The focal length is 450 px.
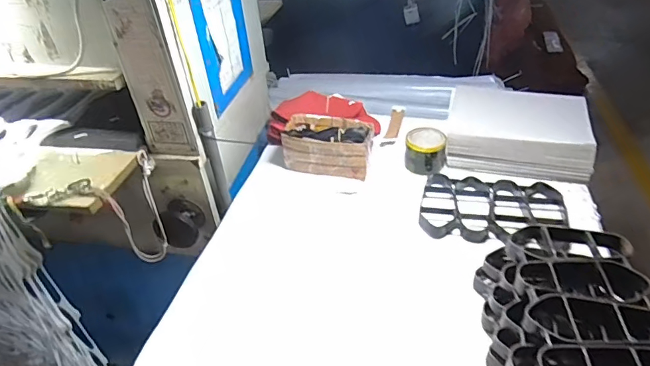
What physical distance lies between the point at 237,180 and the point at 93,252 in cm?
53.2

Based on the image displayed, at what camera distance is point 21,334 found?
1356mm

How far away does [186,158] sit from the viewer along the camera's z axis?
900 millimetres

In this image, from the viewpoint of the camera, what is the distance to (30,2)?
0.806 meters

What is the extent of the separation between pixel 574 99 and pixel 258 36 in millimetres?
815

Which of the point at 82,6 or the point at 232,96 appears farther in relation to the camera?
the point at 232,96

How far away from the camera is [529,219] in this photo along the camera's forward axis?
2.877ft

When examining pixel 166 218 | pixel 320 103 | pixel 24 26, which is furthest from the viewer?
pixel 320 103

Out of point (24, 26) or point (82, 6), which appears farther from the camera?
point (24, 26)

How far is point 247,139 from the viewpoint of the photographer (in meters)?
1.166

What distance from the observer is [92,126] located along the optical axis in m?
0.947

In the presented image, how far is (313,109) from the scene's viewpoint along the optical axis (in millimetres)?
1252

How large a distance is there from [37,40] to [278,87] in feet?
4.208

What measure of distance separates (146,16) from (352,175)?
0.525 m

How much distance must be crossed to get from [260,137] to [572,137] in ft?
2.593

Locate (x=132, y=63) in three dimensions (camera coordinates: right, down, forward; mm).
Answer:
(-344, -214, 796)

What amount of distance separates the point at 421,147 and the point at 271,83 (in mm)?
1252

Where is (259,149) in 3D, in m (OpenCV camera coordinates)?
(-0.182, -0.093, 1.242)

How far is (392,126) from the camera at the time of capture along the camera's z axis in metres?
1.276

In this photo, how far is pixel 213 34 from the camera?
92.5 centimetres

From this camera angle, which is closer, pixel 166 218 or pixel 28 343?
pixel 166 218

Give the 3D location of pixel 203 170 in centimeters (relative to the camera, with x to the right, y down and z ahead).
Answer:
(-25.7, -2.7, 94.1)

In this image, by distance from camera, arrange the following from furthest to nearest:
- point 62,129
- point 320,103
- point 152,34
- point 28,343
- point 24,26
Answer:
point 28,343 → point 320,103 → point 62,129 → point 24,26 → point 152,34
